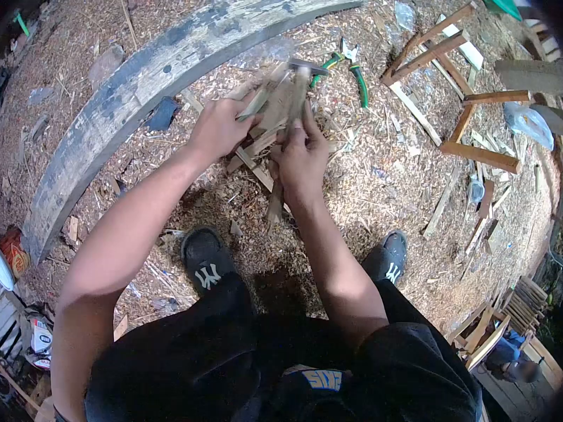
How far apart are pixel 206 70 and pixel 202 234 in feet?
1.120

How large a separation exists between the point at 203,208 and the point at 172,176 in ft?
0.643

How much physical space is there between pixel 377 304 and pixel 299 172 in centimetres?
23.7

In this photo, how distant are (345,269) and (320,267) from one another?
0.036 metres

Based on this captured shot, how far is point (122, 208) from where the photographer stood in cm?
20.1

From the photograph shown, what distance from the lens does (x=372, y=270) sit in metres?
0.501

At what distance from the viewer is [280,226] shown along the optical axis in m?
0.466

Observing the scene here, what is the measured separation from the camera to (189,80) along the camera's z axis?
327 mm

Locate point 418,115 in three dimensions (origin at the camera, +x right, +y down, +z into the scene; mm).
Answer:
(327, -230, 401)

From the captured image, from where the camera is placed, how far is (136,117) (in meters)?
0.302

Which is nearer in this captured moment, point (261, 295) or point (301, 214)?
point (301, 214)

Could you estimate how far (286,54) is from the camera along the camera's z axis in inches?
13.65

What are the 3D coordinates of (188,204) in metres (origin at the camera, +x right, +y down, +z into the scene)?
(-0.194, -0.015, 0.423)

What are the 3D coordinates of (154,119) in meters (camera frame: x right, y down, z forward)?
(-0.238, -0.175, 0.332)

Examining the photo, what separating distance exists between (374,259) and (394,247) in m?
0.060

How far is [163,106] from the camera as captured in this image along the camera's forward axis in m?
0.320

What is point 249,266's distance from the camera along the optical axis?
1.612ft

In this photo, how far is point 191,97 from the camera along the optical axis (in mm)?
353

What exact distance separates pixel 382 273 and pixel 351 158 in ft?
0.929

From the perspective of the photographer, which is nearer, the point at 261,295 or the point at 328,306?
the point at 328,306
